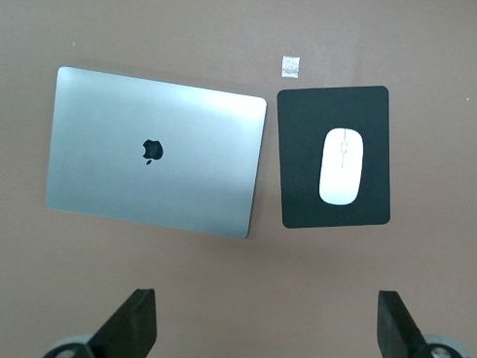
Q: Suppose the silver laptop and the white oval mouse switched positions. On which side of the white oval mouse would the silver laptop then be, left or right?
A: right
Q: Suppose the silver laptop is dragged straight away from the white oval mouse. Which way does it move in the camera's view, right or left?
A: left
Q: Which one would leave more free room on a small plate if set down on it, the silver laptop or the white oval mouse?
A: the white oval mouse
Q: Standing equally far from each, which of the silver laptop or the white oval mouse would call for the longer focal length to fill the shot?
A: the white oval mouse
